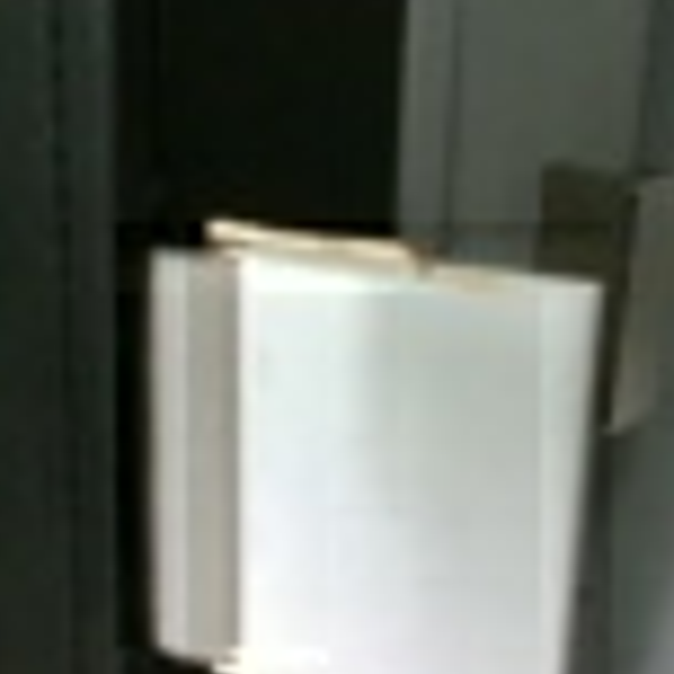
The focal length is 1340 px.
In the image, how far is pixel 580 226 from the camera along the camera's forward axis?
0.574 ft

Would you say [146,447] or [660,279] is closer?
[146,447]

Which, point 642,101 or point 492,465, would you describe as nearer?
point 492,465

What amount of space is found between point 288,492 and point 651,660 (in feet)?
0.449

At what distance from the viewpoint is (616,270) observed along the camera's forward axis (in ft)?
0.569

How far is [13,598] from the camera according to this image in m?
0.140

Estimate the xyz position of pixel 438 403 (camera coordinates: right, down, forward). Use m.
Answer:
(0.008, 0.006, 0.111)

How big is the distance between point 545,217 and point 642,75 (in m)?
0.035

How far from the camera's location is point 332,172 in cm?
14.0

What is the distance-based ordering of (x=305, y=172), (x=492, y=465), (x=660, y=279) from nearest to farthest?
(x=492, y=465), (x=305, y=172), (x=660, y=279)

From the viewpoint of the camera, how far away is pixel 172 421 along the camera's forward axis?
0.412 ft

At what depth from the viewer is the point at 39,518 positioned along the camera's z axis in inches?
5.28

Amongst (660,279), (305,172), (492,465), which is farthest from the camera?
(660,279)

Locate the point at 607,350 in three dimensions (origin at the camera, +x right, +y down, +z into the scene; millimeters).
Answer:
(36, 2, 177)

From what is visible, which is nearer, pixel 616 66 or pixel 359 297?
pixel 359 297

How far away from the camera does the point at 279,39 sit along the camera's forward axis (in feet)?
0.423

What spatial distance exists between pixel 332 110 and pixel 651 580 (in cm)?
12.5

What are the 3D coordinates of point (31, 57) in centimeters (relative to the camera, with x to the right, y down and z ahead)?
(-2.6, -2.4, 11.8)

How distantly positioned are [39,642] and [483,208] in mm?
72

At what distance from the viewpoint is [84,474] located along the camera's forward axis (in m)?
0.129

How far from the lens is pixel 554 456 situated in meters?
0.108

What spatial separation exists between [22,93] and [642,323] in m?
0.093

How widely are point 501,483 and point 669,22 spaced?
110mm
